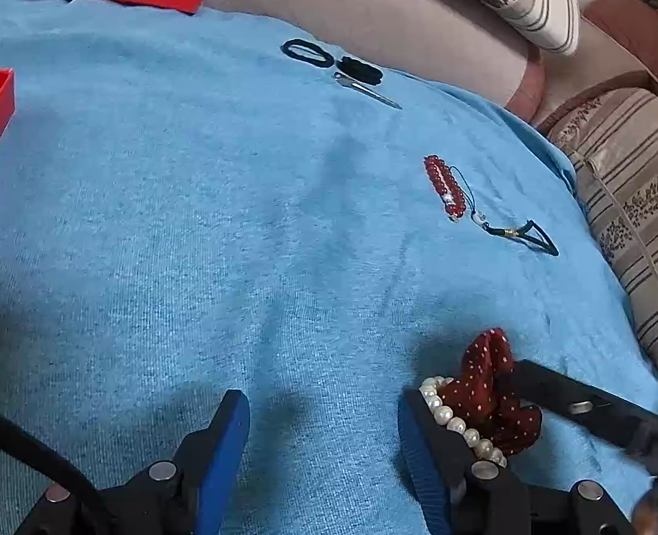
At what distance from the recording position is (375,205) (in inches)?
9.71

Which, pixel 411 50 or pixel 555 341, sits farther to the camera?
pixel 411 50

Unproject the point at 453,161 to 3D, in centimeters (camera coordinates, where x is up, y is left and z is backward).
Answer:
(11.1, -12.7, -35.5)

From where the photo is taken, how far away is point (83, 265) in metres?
0.132

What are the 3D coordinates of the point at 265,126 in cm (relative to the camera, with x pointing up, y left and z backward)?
(9.6, 4.3, -23.5)

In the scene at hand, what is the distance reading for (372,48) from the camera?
0.478 metres

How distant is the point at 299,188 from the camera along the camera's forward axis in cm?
21.7

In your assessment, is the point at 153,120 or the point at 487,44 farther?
the point at 487,44

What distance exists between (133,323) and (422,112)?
387 millimetres

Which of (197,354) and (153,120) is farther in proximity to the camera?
(153,120)

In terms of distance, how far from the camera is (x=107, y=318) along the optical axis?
12.6cm

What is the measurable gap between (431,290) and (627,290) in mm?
497

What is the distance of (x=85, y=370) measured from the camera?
0.111 meters

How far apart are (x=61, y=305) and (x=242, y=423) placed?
0.288ft

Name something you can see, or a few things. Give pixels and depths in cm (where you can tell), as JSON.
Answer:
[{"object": "slim clip", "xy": [370, 93], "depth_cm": 35.3}, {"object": "black hair tie", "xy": [308, 53]}, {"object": "red bead bracelet", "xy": [442, 185]}]

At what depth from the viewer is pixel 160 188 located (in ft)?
0.564

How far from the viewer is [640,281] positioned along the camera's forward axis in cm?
43.8

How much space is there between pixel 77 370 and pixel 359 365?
12.5 cm
